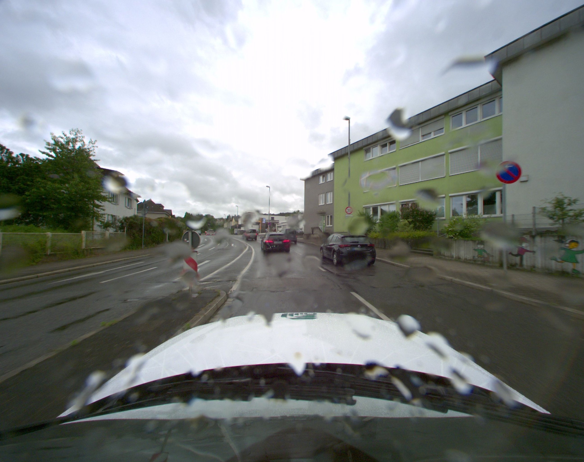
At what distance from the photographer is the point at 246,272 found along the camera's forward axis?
8.53 meters

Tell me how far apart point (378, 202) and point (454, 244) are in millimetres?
11828

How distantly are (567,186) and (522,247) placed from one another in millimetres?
5756

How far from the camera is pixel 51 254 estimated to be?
440 inches

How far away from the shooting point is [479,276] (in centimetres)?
630

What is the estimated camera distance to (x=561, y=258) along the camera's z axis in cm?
645

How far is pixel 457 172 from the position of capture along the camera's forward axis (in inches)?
624

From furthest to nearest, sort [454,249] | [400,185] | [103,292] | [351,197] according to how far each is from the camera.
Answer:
[351,197]
[400,185]
[454,249]
[103,292]

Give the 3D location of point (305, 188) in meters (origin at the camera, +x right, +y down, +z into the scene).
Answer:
(1.52, -6.82, 36.35)

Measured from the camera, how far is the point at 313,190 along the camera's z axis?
34366 mm

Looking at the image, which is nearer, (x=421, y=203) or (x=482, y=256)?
(x=482, y=256)

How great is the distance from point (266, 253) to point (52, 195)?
1381 centimetres

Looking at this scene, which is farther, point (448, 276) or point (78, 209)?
point (78, 209)

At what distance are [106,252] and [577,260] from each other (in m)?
22.3

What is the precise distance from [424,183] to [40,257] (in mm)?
24370

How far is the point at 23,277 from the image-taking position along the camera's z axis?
7871 mm

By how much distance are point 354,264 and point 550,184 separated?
1039 centimetres

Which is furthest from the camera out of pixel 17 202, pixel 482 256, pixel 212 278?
pixel 17 202

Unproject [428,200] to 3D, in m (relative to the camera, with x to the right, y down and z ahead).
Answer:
(10.69, -2.28, 17.62)

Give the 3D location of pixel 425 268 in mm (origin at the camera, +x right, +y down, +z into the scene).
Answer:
(4705, 1398, 7936)

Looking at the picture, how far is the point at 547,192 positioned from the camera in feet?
34.2

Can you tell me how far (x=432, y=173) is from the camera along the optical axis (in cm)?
1731
